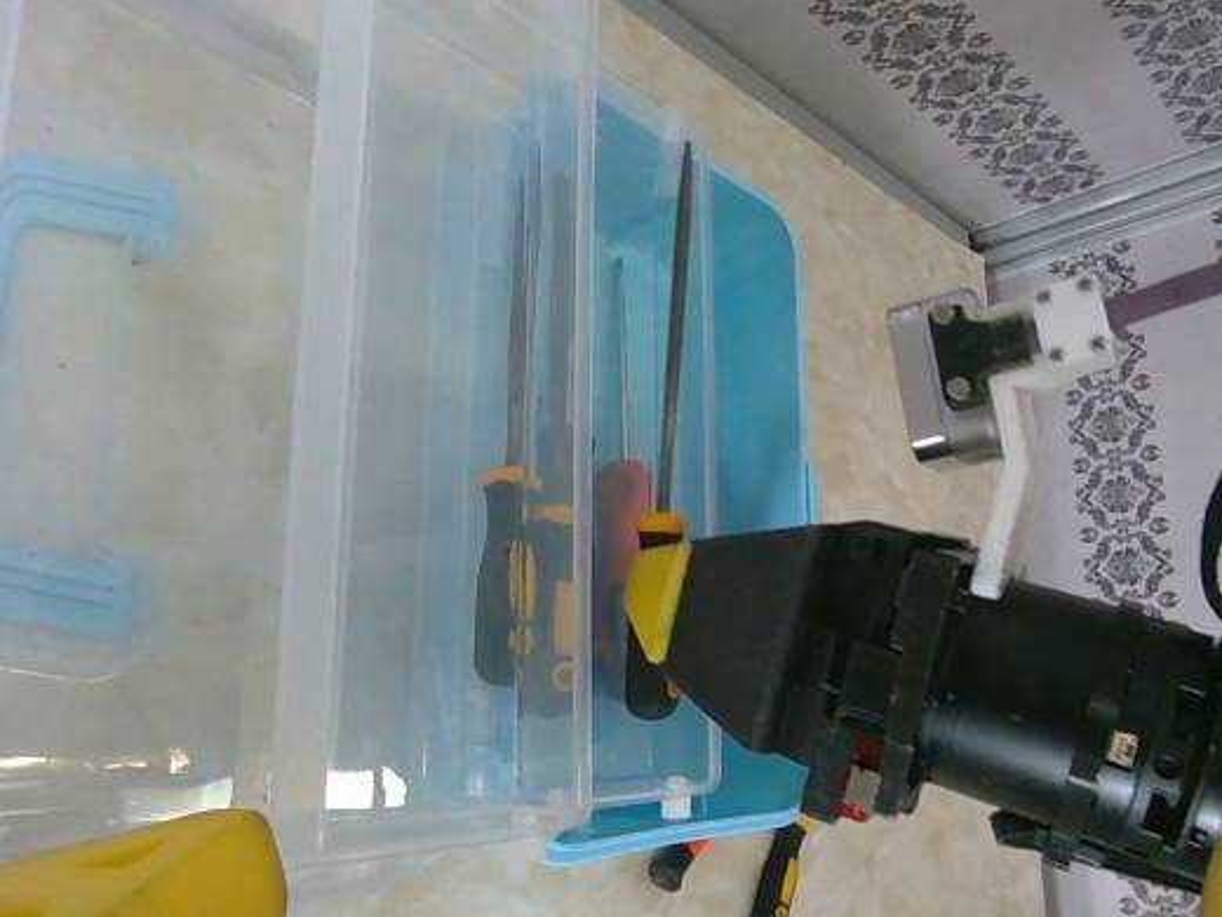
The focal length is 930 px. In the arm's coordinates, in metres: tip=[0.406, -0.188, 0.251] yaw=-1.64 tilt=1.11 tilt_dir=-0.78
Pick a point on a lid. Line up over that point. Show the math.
Lid: pixel (212, 382)
Going straight down, the gripper lands at: (11, 822)
Offset right in the image ≈ 0.026 m
Offset up in the image ≈ 0.130 m
Image right, in the arm's axes = (cos(yaw), sin(yaw)) = (cos(-1.64), sin(-1.64)) = (-0.069, -0.998)
Image up, in the arm's axes = (-sin(yaw), cos(yaw)) = (0.998, -0.069)
Move = offset right · image right + offset up · image up = 0.026 · (-0.069, -0.998) + 0.130 · (0.998, -0.069) = (0.128, -0.035) m
Target = tip + move = (0.406, -0.188) + (0.128, -0.035) = (0.534, -0.223) m
Distance to move = √(0.128² + (-0.035)²) = 0.133 m
Already lined up (within 0.02 m)? 0.133 ≥ 0.02, so no
